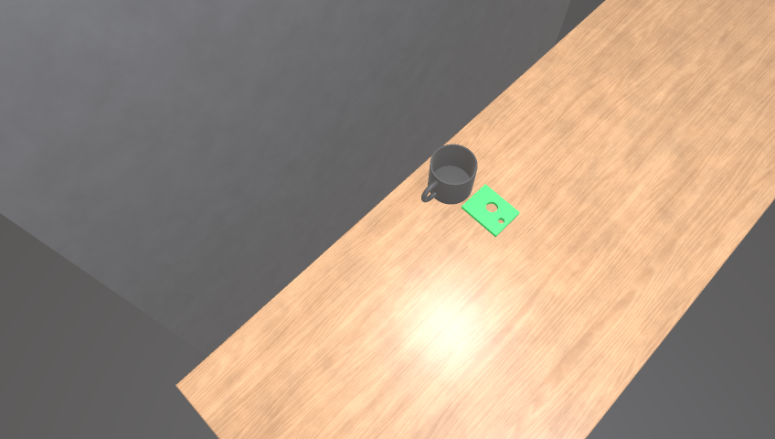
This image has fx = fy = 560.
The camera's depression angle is 65°.
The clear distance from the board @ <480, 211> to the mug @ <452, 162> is 0.006 m.
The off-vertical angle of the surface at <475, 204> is 90°.
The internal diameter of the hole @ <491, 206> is 0.023 m.
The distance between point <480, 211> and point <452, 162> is 0.116 m.
